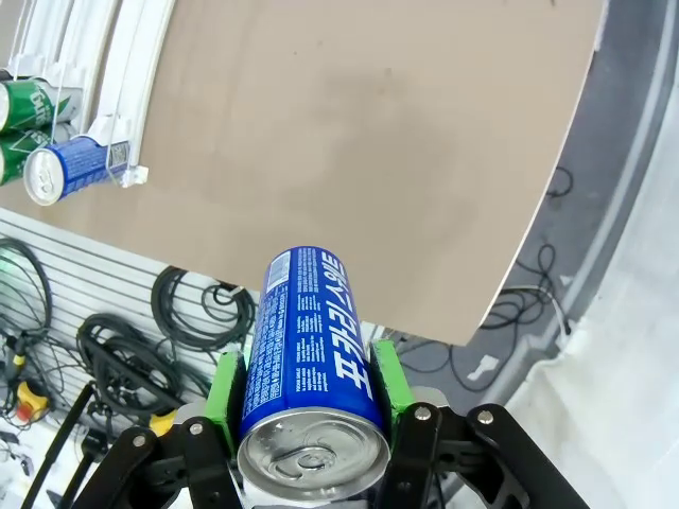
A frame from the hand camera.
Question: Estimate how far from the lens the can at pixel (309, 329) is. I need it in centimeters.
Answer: Around 13.9 cm

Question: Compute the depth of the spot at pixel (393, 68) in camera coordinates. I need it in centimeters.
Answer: Around 36.9 cm

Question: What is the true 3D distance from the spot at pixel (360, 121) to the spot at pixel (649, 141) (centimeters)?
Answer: Around 166.3 cm

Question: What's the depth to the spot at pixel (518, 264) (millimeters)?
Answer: Around 1498 mm

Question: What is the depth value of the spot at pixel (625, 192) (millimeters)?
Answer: Around 1353 mm

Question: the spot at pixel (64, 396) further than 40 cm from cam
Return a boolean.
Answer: True

